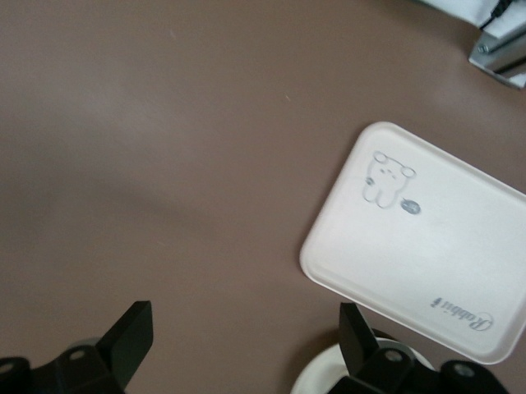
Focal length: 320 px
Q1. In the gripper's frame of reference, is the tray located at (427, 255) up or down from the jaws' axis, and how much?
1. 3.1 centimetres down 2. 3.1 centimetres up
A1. 1.

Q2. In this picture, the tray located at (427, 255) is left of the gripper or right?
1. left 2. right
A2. 2.

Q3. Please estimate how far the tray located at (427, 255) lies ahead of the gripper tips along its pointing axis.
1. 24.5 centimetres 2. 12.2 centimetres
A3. 1.

